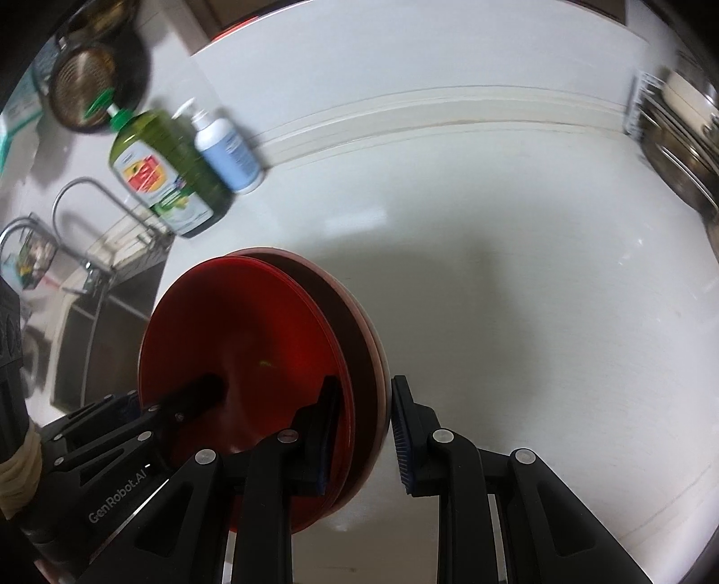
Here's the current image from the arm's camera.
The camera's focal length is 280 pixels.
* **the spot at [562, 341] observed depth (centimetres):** 19.5
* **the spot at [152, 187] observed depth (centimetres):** 26.8
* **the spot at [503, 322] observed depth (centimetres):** 21.7
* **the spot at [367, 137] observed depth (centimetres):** 36.5
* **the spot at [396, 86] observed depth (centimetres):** 29.8
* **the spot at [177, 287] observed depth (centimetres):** 11.9
